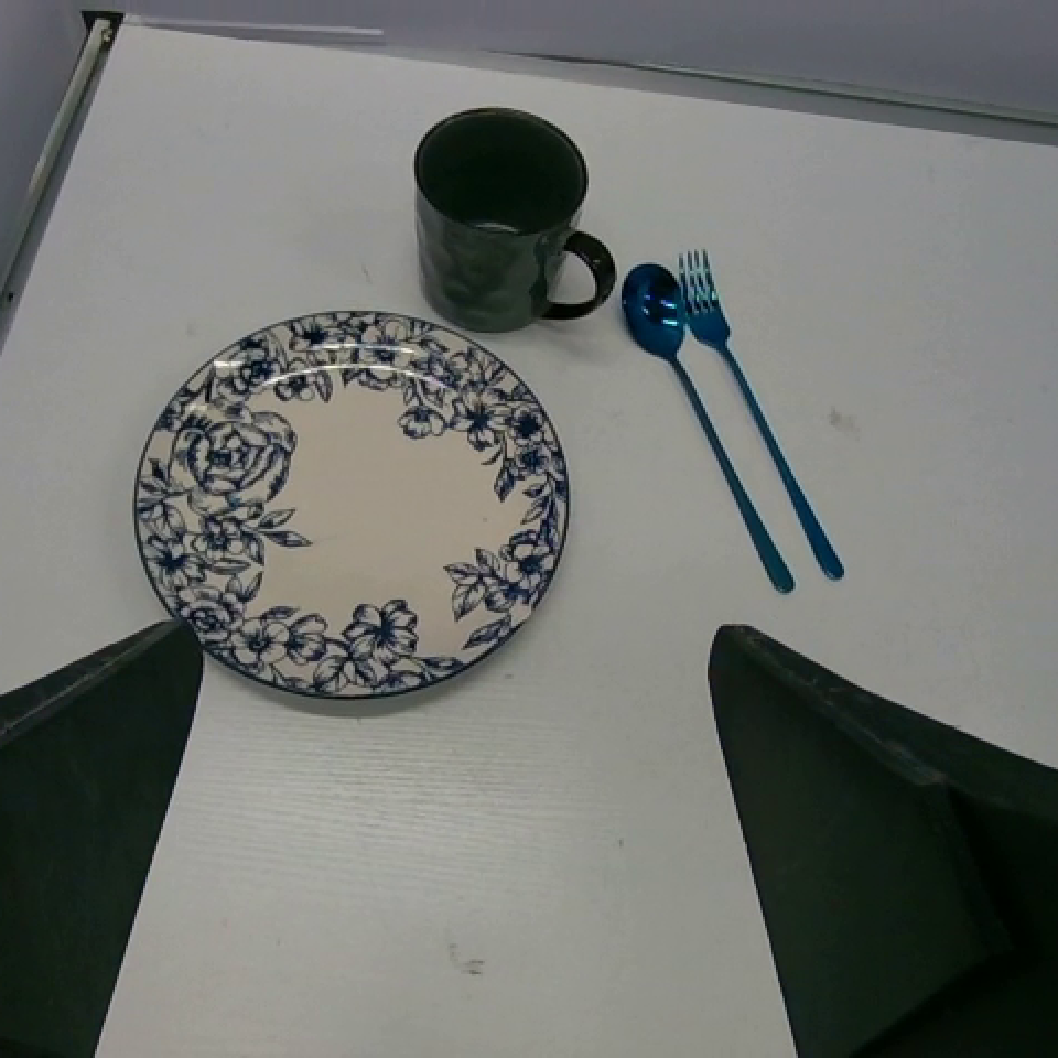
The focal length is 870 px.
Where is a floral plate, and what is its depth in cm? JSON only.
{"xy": [351, 490], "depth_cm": 45.1}
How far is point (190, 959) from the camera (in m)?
0.363
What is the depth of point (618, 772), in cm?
40.9
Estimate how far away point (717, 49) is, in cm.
61.1
